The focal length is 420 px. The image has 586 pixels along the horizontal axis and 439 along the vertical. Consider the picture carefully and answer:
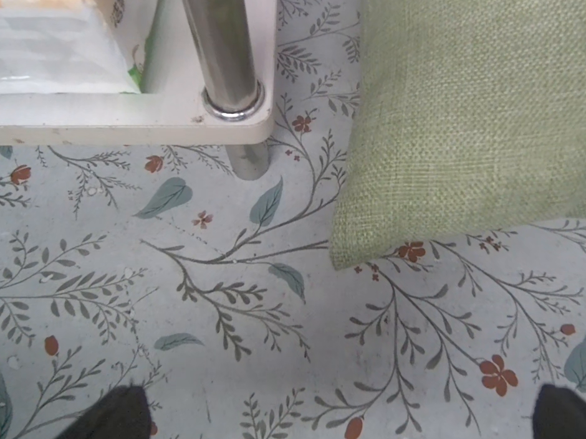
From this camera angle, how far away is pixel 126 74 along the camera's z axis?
0.637 feet

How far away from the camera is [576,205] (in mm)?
172

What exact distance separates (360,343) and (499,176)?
0.374 ft

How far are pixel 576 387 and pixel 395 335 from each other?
0.10 m

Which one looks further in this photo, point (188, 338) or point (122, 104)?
point (188, 338)

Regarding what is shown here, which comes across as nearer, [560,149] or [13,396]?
[560,149]

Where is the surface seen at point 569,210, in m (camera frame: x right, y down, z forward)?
(0.123, -0.004, 0.174)

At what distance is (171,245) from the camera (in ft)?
0.83

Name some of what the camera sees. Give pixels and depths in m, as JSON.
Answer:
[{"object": "floral mat", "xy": [265, 321], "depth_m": 0.236}, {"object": "shelf", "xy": [5, 114], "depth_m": 0.210}]

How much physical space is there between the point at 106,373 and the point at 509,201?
0.681 feet

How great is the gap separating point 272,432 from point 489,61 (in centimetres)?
18.9

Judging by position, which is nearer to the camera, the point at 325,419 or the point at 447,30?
the point at 447,30

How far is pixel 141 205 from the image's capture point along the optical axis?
0.869 feet

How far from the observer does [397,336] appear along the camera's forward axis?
229mm

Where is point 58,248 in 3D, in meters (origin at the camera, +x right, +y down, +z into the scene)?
(-0.130, 0.014, 0.257)

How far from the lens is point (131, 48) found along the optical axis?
195 millimetres

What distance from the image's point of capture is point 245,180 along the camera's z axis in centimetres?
26.9

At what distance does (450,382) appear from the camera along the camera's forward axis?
0.720 feet
